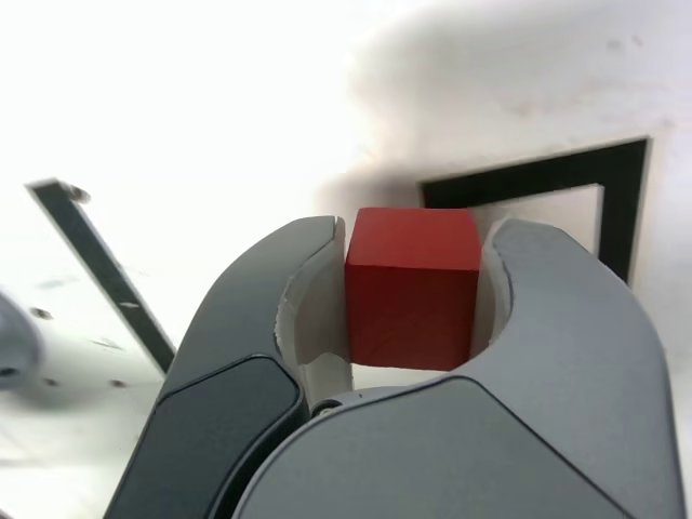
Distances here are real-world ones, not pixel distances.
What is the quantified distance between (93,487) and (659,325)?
467mm

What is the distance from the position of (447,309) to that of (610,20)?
0.424ft

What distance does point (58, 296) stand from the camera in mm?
253

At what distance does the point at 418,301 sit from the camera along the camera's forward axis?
0.377 ft

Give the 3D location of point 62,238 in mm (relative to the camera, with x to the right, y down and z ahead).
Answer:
(-153, -12, 228)

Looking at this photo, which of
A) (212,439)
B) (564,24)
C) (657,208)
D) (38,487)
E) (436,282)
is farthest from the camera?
(38,487)

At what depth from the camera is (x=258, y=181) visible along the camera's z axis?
20.0 cm

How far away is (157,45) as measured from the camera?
0.170 m

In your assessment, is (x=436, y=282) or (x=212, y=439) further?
(x=436, y=282)

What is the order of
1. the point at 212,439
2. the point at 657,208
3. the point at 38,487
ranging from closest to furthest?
the point at 212,439 → the point at 657,208 → the point at 38,487

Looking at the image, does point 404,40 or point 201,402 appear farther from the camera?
point 404,40

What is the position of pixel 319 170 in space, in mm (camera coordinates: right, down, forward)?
(-11, -41, 195)

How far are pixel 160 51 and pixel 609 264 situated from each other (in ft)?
0.754

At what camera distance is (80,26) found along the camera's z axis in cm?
16.9

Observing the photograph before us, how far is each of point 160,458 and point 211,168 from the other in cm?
15.9

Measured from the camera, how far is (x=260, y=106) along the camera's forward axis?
0.181 meters

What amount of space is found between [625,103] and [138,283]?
0.835 ft

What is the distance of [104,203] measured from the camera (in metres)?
0.214

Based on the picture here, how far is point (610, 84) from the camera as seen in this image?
0.542 ft

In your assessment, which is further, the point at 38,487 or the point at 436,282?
the point at 38,487

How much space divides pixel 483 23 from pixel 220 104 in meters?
0.111

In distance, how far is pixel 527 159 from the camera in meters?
0.184

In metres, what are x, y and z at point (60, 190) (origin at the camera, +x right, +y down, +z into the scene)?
(-0.143, -0.035, 0.211)
